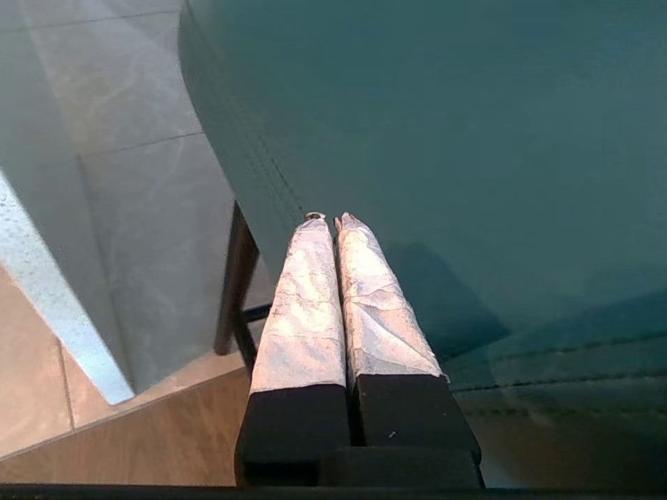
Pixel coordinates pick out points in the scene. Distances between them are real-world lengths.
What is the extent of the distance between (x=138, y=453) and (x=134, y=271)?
337mm

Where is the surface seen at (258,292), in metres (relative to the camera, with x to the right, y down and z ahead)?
(-0.147, 0.083, 0.866)

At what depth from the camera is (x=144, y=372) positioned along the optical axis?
72.5 cm

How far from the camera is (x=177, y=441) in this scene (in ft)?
2.21

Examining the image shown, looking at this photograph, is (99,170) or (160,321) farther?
(99,170)

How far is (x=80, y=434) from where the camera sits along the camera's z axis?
64.8 cm

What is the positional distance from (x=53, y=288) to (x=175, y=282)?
17.23 inches

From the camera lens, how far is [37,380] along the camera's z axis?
680mm

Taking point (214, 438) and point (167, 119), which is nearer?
point (214, 438)

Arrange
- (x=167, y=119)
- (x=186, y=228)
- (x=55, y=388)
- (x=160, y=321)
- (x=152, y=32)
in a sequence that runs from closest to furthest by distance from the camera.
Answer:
(x=55, y=388) < (x=160, y=321) < (x=186, y=228) < (x=167, y=119) < (x=152, y=32)

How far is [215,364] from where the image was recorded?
2.487ft

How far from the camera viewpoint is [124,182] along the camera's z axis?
0.97 m

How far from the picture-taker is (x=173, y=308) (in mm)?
806

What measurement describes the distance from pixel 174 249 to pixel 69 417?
1.173 feet

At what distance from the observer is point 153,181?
3.236ft

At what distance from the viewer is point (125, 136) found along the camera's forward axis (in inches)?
41.76

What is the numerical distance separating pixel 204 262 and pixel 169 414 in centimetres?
30.1

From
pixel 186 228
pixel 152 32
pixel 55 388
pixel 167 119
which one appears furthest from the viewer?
pixel 152 32

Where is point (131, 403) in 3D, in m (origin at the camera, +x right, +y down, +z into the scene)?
(-0.323, 0.247, 0.691)

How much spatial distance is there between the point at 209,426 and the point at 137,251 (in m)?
0.38

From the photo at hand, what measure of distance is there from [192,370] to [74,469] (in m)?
0.22

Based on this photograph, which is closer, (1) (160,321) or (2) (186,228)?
(1) (160,321)

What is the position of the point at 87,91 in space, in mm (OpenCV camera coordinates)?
(-648, -419, 1130)
